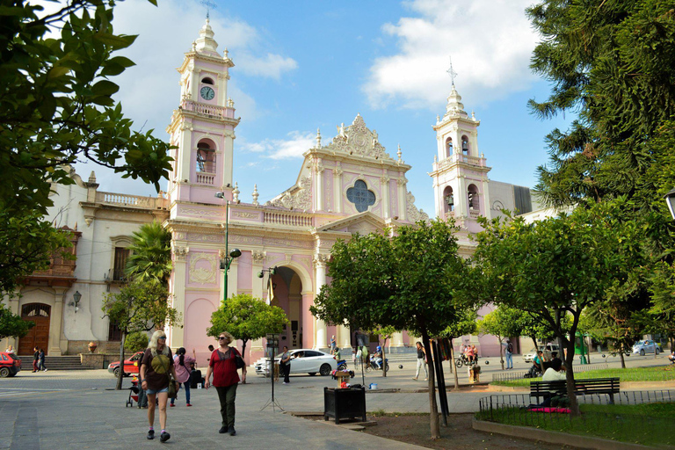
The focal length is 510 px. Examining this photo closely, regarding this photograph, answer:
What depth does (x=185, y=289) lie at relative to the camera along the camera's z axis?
29844 millimetres

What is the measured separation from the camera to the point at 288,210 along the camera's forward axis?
33875 millimetres

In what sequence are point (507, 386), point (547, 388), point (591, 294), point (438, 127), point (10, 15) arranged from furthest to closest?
1. point (438, 127)
2. point (507, 386)
3. point (547, 388)
4. point (591, 294)
5. point (10, 15)

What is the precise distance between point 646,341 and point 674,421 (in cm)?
4496

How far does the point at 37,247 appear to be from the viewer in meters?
8.73

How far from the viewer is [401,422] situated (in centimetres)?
1048

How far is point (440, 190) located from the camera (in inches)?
1688

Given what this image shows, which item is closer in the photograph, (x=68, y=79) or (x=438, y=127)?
(x=68, y=79)

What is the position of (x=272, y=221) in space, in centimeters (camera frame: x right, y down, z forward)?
(-419, -20, 3334)

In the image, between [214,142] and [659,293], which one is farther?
[214,142]

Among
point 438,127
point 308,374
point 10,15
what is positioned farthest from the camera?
point 438,127

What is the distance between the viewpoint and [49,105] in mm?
2648

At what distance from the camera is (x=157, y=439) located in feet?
25.2

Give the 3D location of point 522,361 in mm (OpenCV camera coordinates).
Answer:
(12872, 9509, 35781)

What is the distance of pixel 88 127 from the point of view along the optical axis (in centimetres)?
339

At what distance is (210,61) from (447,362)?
87.2 feet

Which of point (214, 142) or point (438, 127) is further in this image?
point (438, 127)

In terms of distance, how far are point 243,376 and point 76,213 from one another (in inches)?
762

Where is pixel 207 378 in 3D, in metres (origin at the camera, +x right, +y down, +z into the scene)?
(-2.36, 2.79, 9.35)

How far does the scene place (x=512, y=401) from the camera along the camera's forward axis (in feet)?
43.6

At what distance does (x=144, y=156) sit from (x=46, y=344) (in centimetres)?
3266

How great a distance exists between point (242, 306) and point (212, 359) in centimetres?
1373

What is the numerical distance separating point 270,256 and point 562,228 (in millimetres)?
25469
